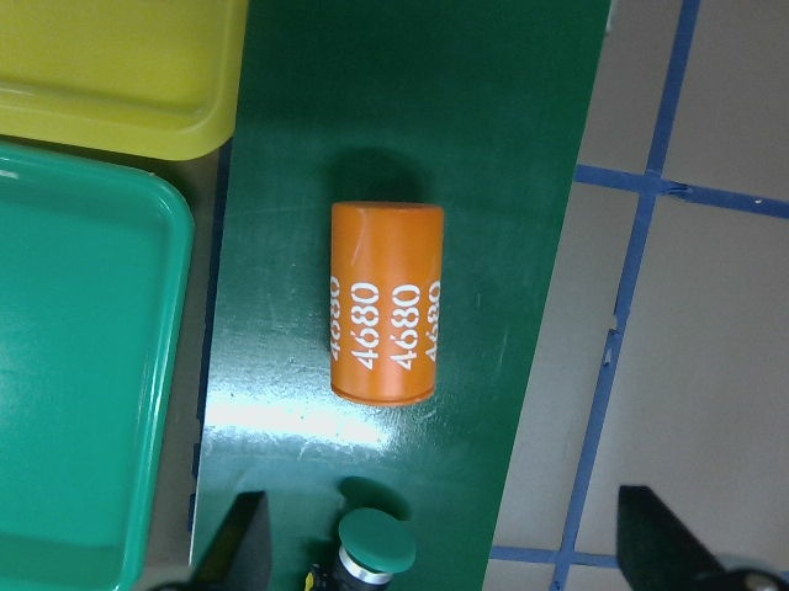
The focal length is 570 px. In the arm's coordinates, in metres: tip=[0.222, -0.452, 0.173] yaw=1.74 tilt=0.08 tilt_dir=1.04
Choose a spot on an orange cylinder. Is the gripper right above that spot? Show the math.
Orange cylinder: at (385, 283)
Spot straight below the gripper: (415, 408)
Offset right in the picture ≈ -0.011 m
Offset up in the picture ≈ 0.053 m
Picture right, in the arm's axes = (cos(yaw), sin(yaw)) = (cos(1.74), sin(1.74)) = (-0.168, 0.986)
Picture up, in the arm's axes = (-sin(yaw), cos(yaw)) = (-0.986, -0.168)
Move = offset right × picture right + offset up × picture up = -0.011 × (-0.168, 0.986) + 0.053 × (-0.986, -0.168) = (-0.050, -0.020) m
Target = tip + move = (0.222, -0.452) + (-0.050, -0.020) = (0.172, -0.472) m
Length of the move = √((-0.050)² + (-0.020)²) = 0.054 m
Lined up (within 0.02 m)? 0.054 ≥ 0.02, so no
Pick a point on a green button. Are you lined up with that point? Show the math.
Green button: at (376, 541)
Spot straight below the gripper: (415, 408)
Offset right in the picture ≈ -0.017 m
Offset up in the picture ≈ -0.074 m
Picture right, in the arm's axes = (cos(yaw), sin(yaw)) = (cos(1.74), sin(1.74)) = (-0.168, 0.986)
Picture up, in the arm's axes = (-sin(yaw), cos(yaw)) = (-0.986, -0.168)
Move = offset right × picture right + offset up × picture up = -0.017 × (-0.168, 0.986) + (-0.074) × (-0.986, -0.168) = (0.076, -0.004) m
Target = tip + move = (0.222, -0.452) + (0.076, -0.004) = (0.298, -0.456) m
Length of the move = √(0.076² + (-0.004)²) = 0.076 m
Lined up (within 0.02 m)? 0.076 ≥ 0.02, so no
